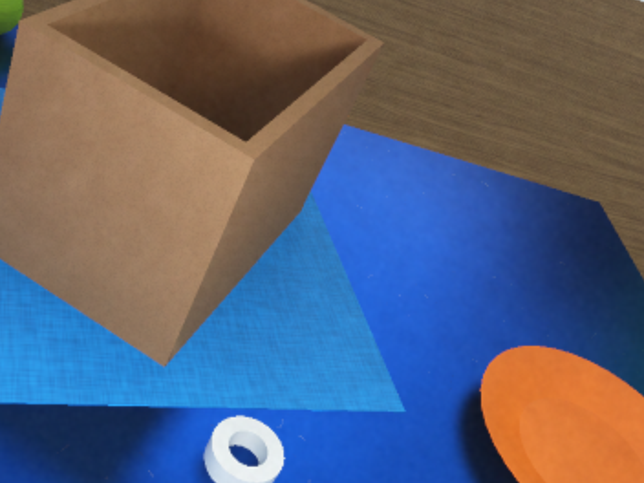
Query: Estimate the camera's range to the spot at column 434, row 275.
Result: 0.943 m
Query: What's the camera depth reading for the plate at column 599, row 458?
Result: 0.816 m
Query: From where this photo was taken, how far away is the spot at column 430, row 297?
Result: 0.909 m
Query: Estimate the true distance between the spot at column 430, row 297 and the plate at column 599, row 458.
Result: 0.224 m
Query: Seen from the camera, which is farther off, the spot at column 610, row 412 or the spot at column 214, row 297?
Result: the spot at column 610, row 412
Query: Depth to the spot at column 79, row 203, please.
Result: 0.636 m
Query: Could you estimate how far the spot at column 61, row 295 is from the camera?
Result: 0.692 m
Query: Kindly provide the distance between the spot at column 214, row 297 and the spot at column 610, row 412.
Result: 0.427 m
